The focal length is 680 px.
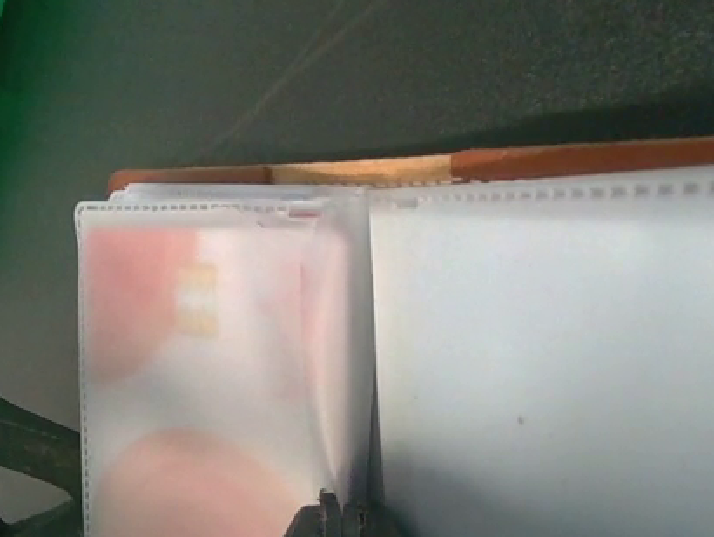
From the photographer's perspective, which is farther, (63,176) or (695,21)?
(63,176)

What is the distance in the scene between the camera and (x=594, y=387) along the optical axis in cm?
7.0

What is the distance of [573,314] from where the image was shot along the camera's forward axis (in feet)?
0.235

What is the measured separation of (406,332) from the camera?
86 mm

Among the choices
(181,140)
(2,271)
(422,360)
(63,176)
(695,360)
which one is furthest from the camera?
(2,271)

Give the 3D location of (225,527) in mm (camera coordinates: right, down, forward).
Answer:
(-20, 40, 102)

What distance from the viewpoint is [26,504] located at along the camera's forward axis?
0.755ft

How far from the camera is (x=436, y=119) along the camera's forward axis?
9.0cm

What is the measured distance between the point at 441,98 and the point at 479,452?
0.146 feet

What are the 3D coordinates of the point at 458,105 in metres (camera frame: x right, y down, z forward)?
(0.013, -0.020, 0.087)

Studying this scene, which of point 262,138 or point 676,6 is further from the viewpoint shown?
point 262,138

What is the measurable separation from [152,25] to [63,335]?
97 millimetres

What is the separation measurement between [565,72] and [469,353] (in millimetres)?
33

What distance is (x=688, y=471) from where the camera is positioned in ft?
0.213

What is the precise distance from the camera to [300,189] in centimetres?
9.7

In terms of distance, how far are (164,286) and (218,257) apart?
0.013 m

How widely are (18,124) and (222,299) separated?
0.566 feet

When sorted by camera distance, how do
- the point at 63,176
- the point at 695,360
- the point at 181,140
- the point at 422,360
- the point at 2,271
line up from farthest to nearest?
the point at 2,271, the point at 63,176, the point at 181,140, the point at 422,360, the point at 695,360

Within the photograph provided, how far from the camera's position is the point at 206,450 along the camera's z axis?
0.341 feet

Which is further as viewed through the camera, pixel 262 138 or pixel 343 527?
pixel 262 138

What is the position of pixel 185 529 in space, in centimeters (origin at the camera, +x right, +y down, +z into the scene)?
(-2.8, 4.2, 10.7)

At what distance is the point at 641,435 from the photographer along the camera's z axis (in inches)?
2.66

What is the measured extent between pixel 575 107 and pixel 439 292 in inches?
1.00
